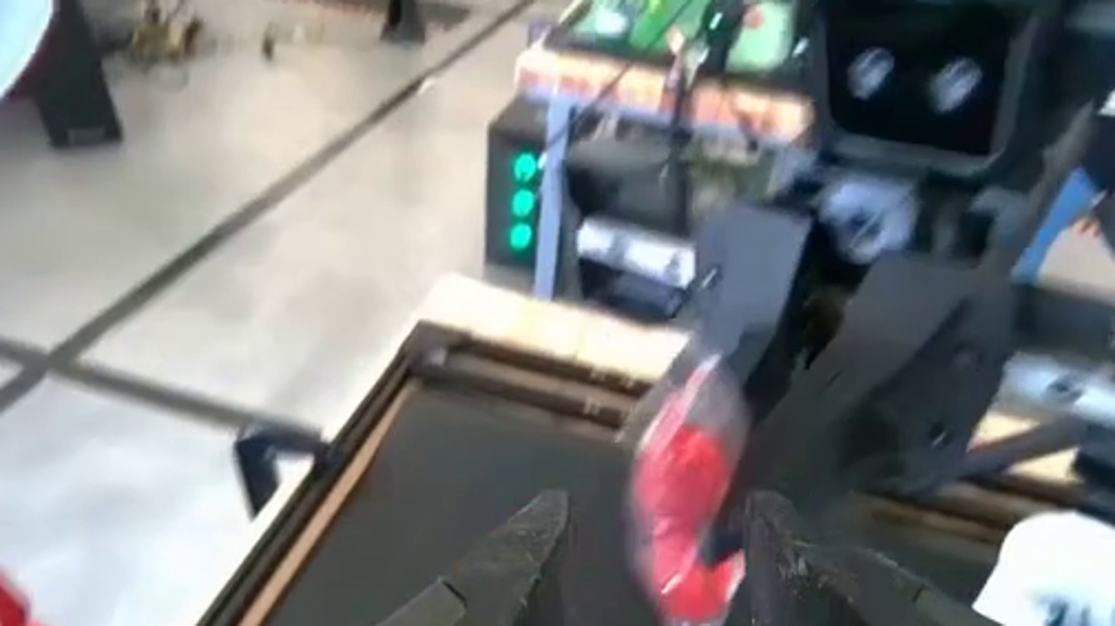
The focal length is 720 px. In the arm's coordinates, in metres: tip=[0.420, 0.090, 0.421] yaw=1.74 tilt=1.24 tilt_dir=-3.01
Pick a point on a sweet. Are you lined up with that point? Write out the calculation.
Sweet: at (680, 509)
Where the gripper would land, going straight down: below the image
Gap right in the image ≈ 0.006 m
Gap up in the image ≈ 0.018 m
Image right, in the arm's axes = (cos(yaw), sin(yaw)) = (cos(1.74), sin(1.74)) = (-0.168, 0.986)
Image up, in the arm's axes = (-sin(yaw), cos(yaw)) = (-0.986, -0.168)
Move = gap right × image right + gap up × image up = 0.006 × (-0.168, 0.986) + 0.018 × (-0.986, -0.168) = (-0.019, 0.003) m
Target = tip + move = (0.420, 0.090) + (-0.019, 0.003) = (0.401, 0.093) m
Distance to move = √((-0.019)² + 0.003²) = 0.019 m
Lined up (within 0.02 m)? 0.019 < 0.02, so yes
